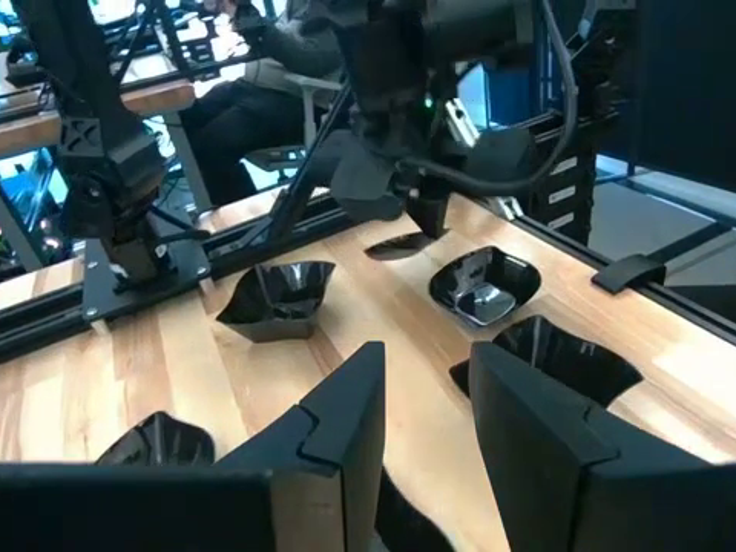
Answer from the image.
Operator: The small black dish seen at 278,298 — how wide is it in reality?
[A] 3.3 inches
[B] 8.3 inches
[C] 5.2 inches
[D] 13.2 inches
Robot: A
Operator: In this image, which is closer: the dark plate seen at 574,361 or the small black dish seen at 278,298?
[A] the small black dish
[B] the dark plate
Robot: B
